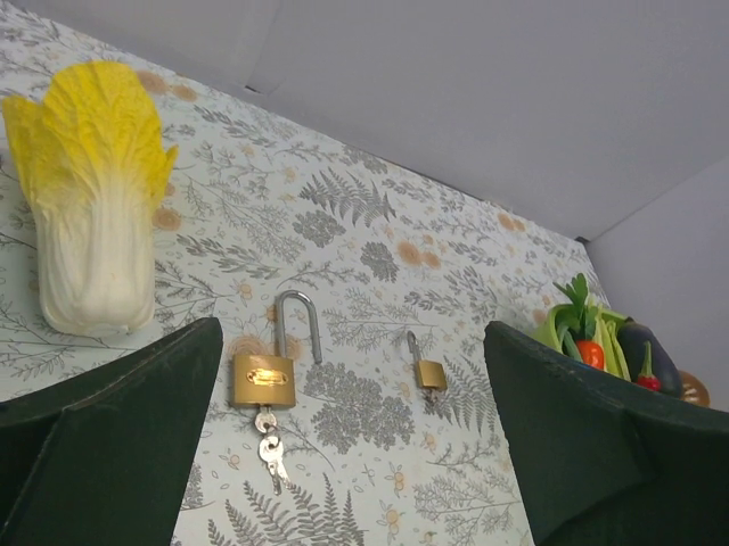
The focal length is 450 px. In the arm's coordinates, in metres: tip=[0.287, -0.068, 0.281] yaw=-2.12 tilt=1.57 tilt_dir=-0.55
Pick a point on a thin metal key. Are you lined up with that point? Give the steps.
Thin metal key: at (271, 446)
Where the gripper would land, going straight down: (161, 495)
Error right in the picture ~ 0.078 m
Error up in the picture ~ 0.048 m
Picture right, in the arm's axes = (cos(yaw), sin(yaw)) = (cos(-2.12), sin(-2.12)) = (-0.522, -0.853)
Picture up, in the arm's axes = (-sin(yaw), cos(yaw)) = (0.853, -0.522)
Move = error right * picture right + error up * picture up = 0.078 * (-0.522, -0.853) + 0.048 * (0.853, -0.522) = (0.000, -0.092) m
Target = tip + move = (0.287, -0.068) + (0.000, -0.092) = (0.287, -0.160) m
Length of the move = sqrt(0.000**2 + (-0.092)**2) = 0.092 m
Lined up (within 0.02 m)? 0.092 >= 0.02, so no
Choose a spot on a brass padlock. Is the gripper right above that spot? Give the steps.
Brass padlock: at (262, 375)
Where the gripper would land, going straight down: (161, 495)
Error right in the picture ~ 0.056 m
Error up in the picture ~ 0.101 m
Picture right, in the arm's axes = (cos(yaw), sin(yaw)) = (cos(-2.12), sin(-2.12)) = (-0.522, -0.853)
Picture up, in the arm's axes = (-sin(yaw), cos(yaw)) = (0.853, -0.522)
Move = error right * picture right + error up * picture up = 0.056 * (-0.522, -0.853) + 0.101 * (0.853, -0.522) = (0.057, -0.100) m
Target = tip + move = (0.287, -0.068) + (0.057, -0.100) = (0.344, -0.168) m
Length of the move = sqrt(0.057**2 + (-0.100)**2) = 0.115 m
Lined up (within 0.02 m)? 0.115 >= 0.02, so no
